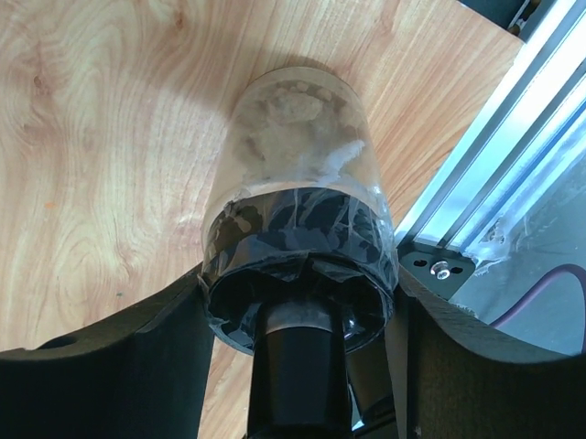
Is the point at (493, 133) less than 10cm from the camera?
No

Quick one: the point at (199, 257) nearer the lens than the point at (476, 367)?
No

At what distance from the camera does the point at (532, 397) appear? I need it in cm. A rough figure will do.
5cm

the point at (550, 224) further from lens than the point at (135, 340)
Yes

